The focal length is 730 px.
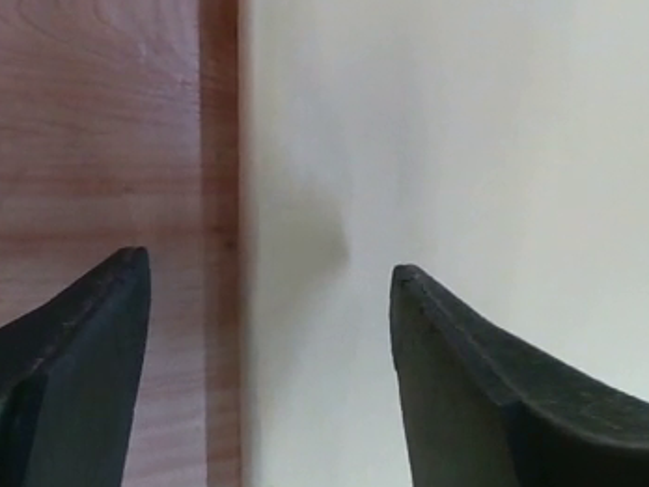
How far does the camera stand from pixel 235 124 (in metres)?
0.149

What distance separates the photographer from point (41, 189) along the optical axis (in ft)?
0.448

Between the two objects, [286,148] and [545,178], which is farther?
[545,178]

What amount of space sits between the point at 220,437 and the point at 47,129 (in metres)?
0.079

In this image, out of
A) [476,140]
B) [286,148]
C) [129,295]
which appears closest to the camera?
[129,295]

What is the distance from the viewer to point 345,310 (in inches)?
6.69

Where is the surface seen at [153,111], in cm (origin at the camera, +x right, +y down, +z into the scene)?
(-3.4, -2.6, 14.1)

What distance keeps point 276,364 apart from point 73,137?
0.068 meters

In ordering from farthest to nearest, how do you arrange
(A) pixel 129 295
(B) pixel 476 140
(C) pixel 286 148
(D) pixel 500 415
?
(B) pixel 476 140, (C) pixel 286 148, (A) pixel 129 295, (D) pixel 500 415

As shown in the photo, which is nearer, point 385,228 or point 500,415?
point 500,415

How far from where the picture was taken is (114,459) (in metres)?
0.123

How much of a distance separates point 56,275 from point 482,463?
91 millimetres

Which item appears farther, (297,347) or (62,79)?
(297,347)

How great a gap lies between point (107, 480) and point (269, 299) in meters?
0.054

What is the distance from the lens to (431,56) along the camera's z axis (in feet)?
0.527

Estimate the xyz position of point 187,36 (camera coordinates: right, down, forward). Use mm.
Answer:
(-27, -41, 140)

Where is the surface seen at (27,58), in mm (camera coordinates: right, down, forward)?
(-55, -34, 129)

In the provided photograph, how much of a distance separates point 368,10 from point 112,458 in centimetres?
10.0

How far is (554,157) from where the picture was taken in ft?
0.600

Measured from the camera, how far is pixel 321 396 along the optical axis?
0.173 metres

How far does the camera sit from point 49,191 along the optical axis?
13.7 centimetres

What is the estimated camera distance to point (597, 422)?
75mm

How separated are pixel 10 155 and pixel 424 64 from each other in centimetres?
8.9
